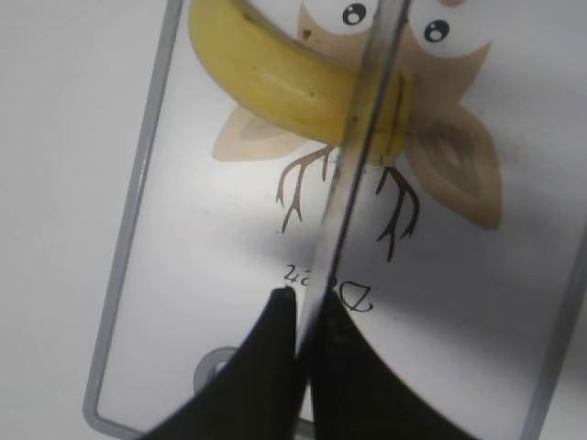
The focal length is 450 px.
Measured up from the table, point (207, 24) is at 0.032 metres.
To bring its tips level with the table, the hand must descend 0.100 metres.
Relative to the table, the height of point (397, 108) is 0.030 metres.
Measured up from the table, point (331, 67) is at 0.033 metres.
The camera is 0.214 metres above the table.
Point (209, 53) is 0.030 metres above the table.
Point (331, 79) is 0.034 metres above the table.
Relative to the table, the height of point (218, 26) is 0.033 metres.
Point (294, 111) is 0.031 metres above the table.
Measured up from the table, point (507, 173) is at 0.000 metres.
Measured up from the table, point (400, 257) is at 0.000 metres.
